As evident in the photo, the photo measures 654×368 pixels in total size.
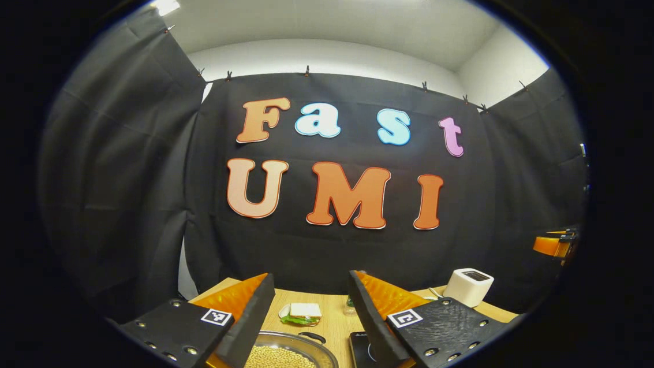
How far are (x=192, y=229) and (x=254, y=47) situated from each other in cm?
140.9

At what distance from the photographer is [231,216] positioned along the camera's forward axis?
818 mm

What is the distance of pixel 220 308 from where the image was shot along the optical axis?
2.50 inches

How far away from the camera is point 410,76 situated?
92.6cm

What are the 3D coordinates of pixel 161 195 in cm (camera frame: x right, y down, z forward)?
(-77.5, 6.5, 61.1)

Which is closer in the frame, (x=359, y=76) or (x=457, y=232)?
(x=457, y=232)

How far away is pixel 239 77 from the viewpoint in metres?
0.854

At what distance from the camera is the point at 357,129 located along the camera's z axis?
2.867 feet

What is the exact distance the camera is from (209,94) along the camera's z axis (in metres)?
0.834

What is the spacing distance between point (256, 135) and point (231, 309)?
0.900m

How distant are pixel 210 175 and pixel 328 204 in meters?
0.635

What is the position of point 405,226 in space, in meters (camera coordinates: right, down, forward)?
(0.370, 0.225, 0.789)

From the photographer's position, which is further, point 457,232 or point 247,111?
point 247,111

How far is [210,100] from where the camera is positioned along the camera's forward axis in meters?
0.832

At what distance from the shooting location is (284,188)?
2.691 feet

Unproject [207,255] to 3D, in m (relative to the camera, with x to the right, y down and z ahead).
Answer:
(-0.636, 0.446, 0.775)

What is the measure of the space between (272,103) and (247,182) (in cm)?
48.0

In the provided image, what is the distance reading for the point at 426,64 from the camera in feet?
2.984

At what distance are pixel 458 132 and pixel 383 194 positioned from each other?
1.896 ft

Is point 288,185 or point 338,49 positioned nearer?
point 288,185

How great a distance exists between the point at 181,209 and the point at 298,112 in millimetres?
836
